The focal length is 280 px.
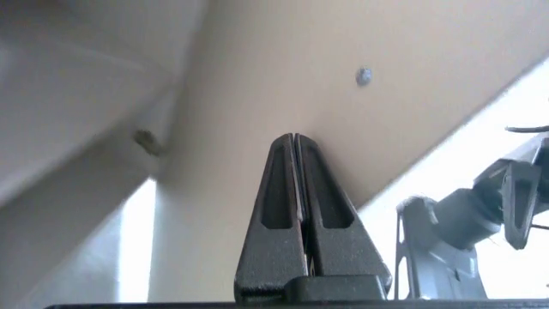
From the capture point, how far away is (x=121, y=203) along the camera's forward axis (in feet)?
1.87

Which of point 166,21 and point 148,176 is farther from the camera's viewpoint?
point 148,176

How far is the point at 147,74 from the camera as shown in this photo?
17.36 inches

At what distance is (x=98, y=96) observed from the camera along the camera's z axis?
1.216ft

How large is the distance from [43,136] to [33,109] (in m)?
0.04

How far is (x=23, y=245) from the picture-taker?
44.5 centimetres

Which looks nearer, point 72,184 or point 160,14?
point 160,14

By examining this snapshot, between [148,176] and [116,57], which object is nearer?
[116,57]

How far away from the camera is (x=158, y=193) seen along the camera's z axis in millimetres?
608

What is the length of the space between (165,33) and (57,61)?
150mm

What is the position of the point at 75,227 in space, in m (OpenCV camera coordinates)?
(-0.359, 0.127, 0.502)

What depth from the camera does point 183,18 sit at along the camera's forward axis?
39.1 centimetres

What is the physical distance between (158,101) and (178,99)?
0.151ft

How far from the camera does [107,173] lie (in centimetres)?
59.0

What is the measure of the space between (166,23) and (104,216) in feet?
1.25

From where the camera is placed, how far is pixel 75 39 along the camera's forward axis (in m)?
0.42

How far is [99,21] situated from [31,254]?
0.39 metres

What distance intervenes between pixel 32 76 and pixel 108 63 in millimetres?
98

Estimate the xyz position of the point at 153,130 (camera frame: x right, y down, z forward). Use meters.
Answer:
(-0.226, -0.050, 0.527)

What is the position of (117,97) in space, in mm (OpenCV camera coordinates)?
(-216, -83, 385)

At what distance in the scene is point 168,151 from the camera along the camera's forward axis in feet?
1.72
